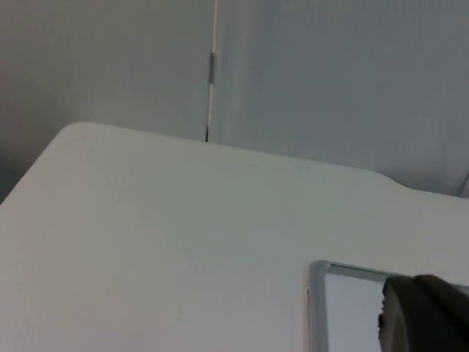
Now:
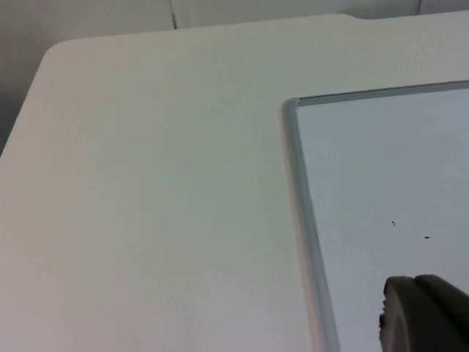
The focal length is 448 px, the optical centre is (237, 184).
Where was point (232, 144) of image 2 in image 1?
[243, 300]
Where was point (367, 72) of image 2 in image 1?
[407, 250]
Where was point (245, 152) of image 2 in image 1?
[256, 315]
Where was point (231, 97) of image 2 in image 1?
[251, 237]
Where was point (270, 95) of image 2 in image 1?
[295, 248]
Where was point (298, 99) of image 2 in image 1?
[329, 264]
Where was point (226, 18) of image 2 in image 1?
[262, 145]
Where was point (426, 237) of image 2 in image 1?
out of view
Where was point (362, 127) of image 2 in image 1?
hidden
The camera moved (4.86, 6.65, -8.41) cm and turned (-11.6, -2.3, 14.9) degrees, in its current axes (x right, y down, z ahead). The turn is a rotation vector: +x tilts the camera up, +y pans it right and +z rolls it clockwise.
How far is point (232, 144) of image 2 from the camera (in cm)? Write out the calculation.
In image 1: (243, 300)
Lens distortion: small
Corrected for the turn = (243, 300) rotated by (11.6, 2.3, -14.9) degrees = (278, 200)
Parallax in y = 200 − 144 = 56 px
Pixels from centre = 200 − 184 = 16 px
Depth = (focal length × move down − pixels from centre × move ahead) / parallax = (448 × 6.65 − 16 × (-8.41)) / 56 = (2979.2 − (-134.56)) / 56 = 3113.76 / 56 = 55.6 cm
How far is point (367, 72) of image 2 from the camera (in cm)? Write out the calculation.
In image 1: (407, 250)
Lens distortion: small
Corrected for the turn = (407, 250) rotated by (11.6, 2.3, -14.9) degrees = (428, 111)
Parallax in x = 428 − 367 = 61 px
Pixels from centre = 428 − 237 = 191 px
Depth = (focal length × move right − pixels from centre × move ahead) / parallax = (448 × 4.86 − 191 × (-8.41)) / 61 = (2177.28 − (-1606.31)) / 61 = 3783.59 / 61 = 62.0 cm
